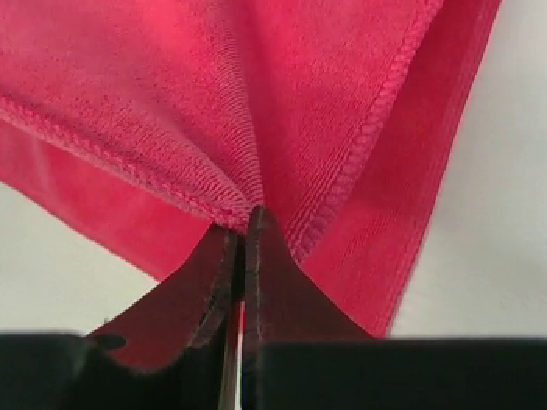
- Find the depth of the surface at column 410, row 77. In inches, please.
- The depth is 9.3 in.
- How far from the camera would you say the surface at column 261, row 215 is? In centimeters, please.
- 13.4 cm or so.
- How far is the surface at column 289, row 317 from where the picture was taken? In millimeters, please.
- Close to 82 mm.
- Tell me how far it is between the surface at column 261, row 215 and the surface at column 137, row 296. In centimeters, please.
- They're about 19.0 cm apart.
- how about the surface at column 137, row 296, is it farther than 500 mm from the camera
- No.
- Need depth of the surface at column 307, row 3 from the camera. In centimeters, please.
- That's 23.5 cm.
